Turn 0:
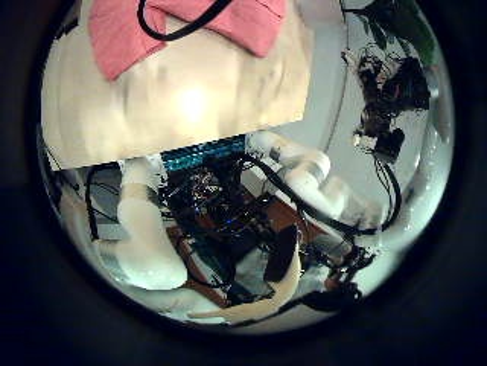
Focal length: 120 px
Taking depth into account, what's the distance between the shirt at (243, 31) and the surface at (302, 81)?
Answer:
about 432 millimetres
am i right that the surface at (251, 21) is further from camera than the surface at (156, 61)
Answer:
yes
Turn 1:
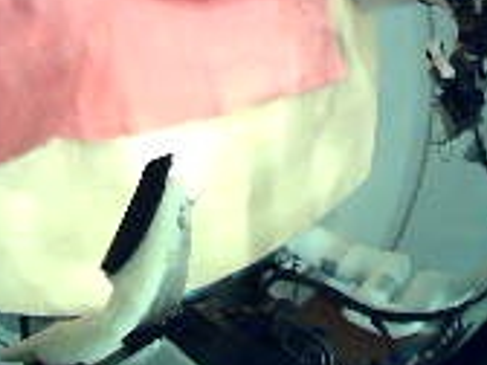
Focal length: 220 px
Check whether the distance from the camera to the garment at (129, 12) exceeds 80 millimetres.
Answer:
yes
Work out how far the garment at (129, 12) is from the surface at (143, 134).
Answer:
about 138 millimetres
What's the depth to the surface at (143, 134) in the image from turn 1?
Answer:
about 237 millimetres
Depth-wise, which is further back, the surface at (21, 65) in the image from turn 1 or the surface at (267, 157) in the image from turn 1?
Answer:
the surface at (267, 157) in the image from turn 1
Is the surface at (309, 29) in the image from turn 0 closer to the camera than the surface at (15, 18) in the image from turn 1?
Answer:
no
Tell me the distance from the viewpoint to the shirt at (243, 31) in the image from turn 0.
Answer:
about 252 millimetres
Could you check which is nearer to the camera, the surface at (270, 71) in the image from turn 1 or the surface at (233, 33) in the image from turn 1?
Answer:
the surface at (233, 33) in the image from turn 1
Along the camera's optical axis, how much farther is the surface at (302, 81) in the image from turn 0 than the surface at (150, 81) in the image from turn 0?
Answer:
about 364 millimetres
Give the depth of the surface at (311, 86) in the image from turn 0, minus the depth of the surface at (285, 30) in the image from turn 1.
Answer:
680 millimetres
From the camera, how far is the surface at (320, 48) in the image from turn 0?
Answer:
about 819 millimetres
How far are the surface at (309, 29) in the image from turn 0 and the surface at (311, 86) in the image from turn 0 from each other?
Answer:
about 604 millimetres
